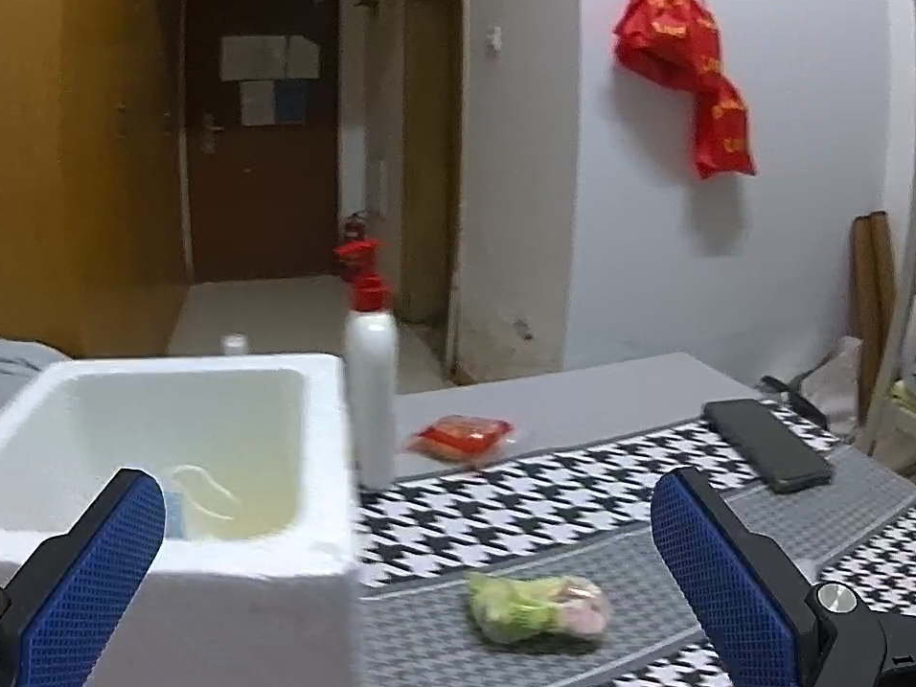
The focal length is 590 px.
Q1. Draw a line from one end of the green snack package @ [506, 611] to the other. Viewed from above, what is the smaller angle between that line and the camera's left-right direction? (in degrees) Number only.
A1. 5

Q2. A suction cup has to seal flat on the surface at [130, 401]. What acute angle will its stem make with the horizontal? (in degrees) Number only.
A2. 7

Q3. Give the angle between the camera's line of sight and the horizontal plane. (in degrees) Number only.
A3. 21

